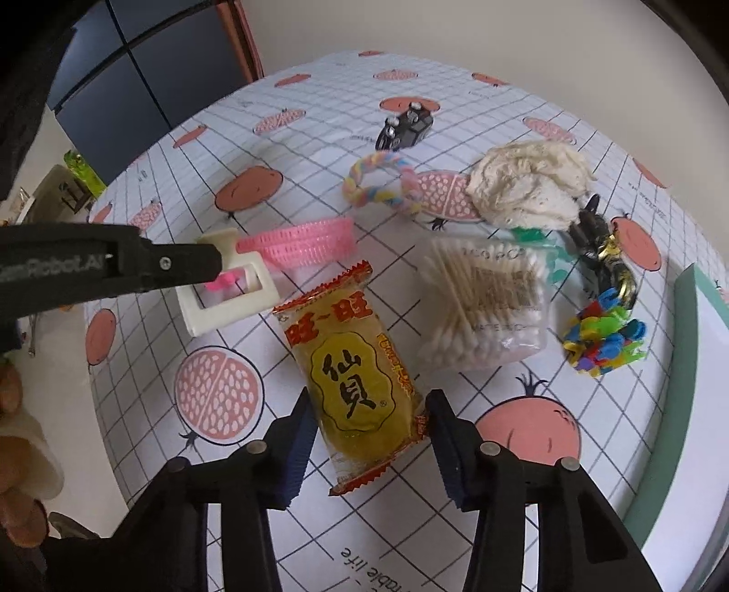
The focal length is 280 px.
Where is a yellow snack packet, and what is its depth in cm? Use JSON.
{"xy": [365, 399], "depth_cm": 9.9}
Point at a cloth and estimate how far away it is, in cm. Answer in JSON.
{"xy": [522, 183], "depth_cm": 13.5}
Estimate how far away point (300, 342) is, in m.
0.115
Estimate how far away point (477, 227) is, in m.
0.175
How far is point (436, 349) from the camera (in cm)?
12.2
